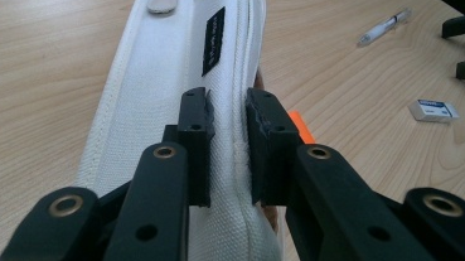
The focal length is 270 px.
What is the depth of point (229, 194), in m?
0.092
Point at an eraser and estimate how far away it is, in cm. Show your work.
Location: (429, 111)
Edge pixels: (409, 109), (457, 113)
Apparent span = sqrt((457 - 409)**2 + (113 - 109)**2) = 48 px
Real span ~ 4.7 cm
Depth = focal length * real span / apparent span = 270 * 4.7 / 48 = 26.4 cm
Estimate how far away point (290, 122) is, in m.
0.087
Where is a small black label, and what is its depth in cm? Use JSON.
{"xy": [216, 23], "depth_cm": 16.6}
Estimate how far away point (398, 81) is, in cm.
29.5
